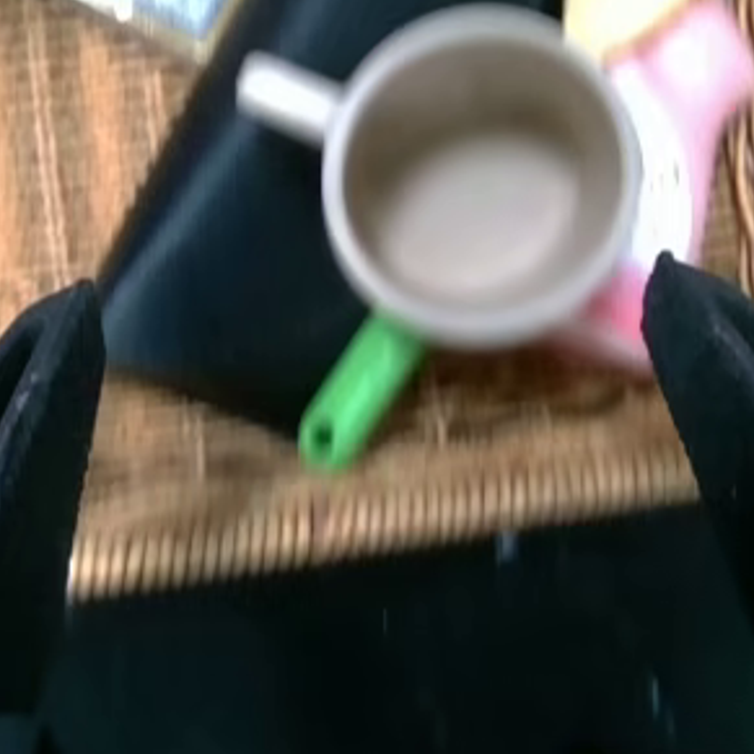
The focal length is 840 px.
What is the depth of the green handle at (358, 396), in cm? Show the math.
Physical size ~ 1.6 cm
Opposite edges: (328, 376), (386, 416)
Apparent size = sqrt((386 - 328)**2 + (416 - 376)**2) = 70 px
Depth = focal length * physical size / apparent size = 840 * 1.6 / 70 = 19.2 cm
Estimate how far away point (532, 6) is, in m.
0.198
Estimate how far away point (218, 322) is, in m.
0.181
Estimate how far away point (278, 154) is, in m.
0.182
